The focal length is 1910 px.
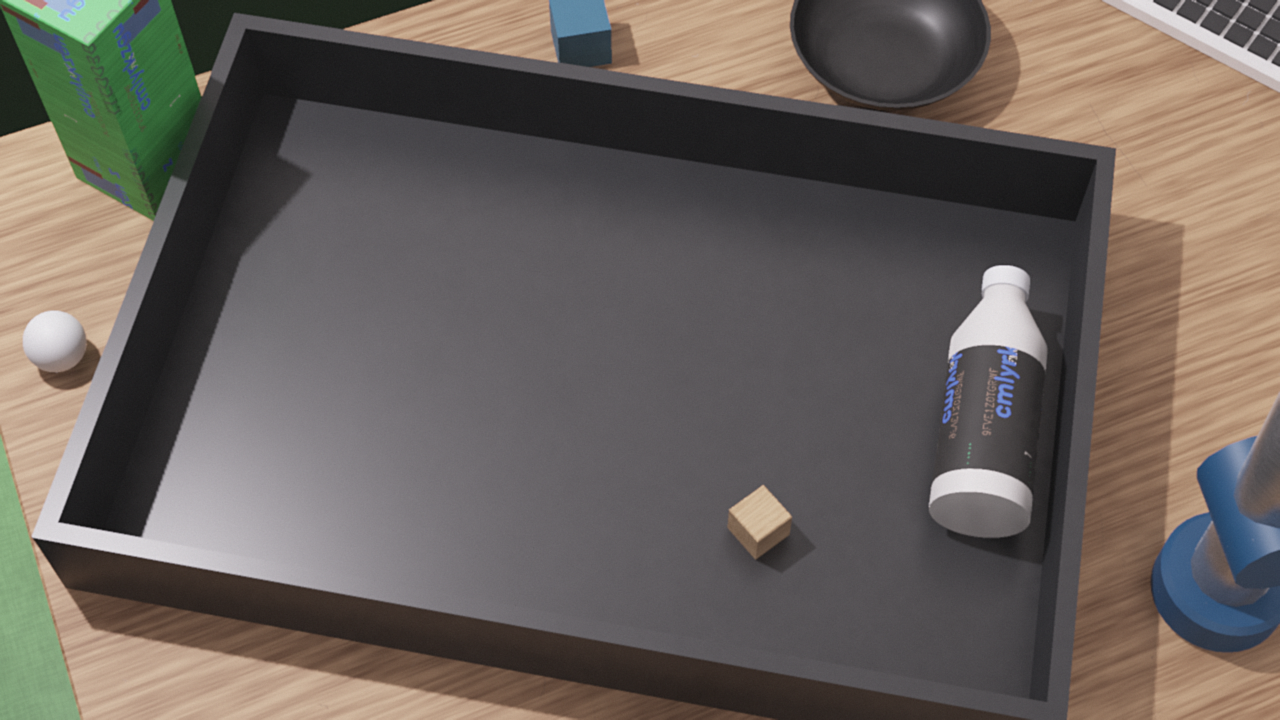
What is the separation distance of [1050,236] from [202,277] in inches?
22.62

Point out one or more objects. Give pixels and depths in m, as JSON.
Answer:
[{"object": "block", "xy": [581, 32], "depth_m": 1.347}]

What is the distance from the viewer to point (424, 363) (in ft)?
4.113

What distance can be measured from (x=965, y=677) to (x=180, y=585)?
1.544 feet

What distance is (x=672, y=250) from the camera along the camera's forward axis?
4.257 ft

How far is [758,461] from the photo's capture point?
3.995 ft

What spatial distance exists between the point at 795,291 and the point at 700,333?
7.2 cm

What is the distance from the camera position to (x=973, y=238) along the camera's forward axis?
130.2cm

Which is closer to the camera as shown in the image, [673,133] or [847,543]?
[847,543]

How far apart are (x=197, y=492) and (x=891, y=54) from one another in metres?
0.578

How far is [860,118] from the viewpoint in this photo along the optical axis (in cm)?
126.3

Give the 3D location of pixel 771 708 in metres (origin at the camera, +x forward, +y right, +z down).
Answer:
(1.121, 0.077, 0.204)

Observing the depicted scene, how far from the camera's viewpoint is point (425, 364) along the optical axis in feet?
4.112

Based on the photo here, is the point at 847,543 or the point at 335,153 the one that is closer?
the point at 847,543

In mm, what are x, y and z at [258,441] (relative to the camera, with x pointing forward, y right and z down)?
(1225, -244, 52)

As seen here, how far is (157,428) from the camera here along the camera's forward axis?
1.230m

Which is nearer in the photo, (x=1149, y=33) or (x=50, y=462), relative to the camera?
(x=50, y=462)

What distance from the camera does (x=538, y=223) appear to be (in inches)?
51.52
